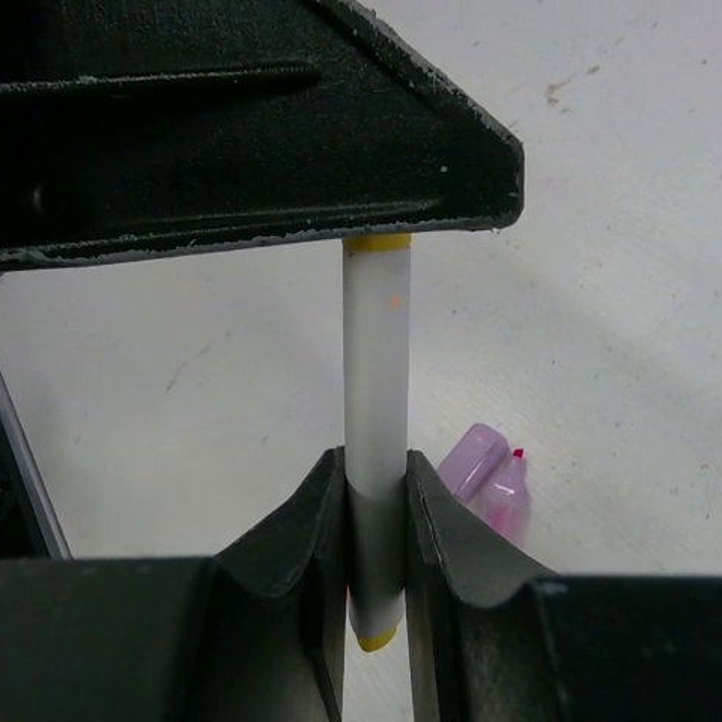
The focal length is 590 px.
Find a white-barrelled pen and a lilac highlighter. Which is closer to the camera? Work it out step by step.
White-barrelled pen: pixel (376, 263), depth: about 10.3 cm
Lilac highlighter: pixel (480, 450), depth: about 30.4 cm
Depths: 10.3 < 30.4
Closer: white-barrelled pen
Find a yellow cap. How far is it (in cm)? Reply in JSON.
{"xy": [376, 640], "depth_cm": 12.5}
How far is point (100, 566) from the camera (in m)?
0.035
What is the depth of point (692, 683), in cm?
3.0
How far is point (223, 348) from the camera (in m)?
0.419
